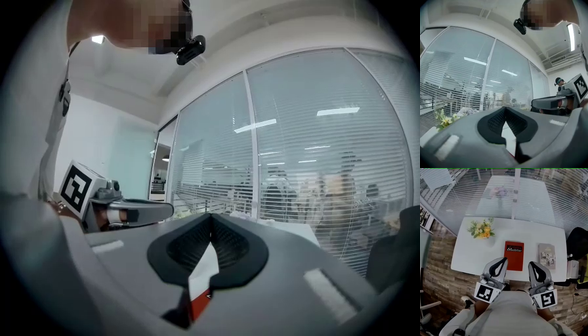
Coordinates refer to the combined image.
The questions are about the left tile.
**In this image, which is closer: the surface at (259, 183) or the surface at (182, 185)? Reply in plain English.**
That's the surface at (259, 183).

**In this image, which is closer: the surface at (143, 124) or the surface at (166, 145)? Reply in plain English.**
That's the surface at (143, 124).

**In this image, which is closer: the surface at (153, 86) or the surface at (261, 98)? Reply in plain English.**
That's the surface at (261, 98).

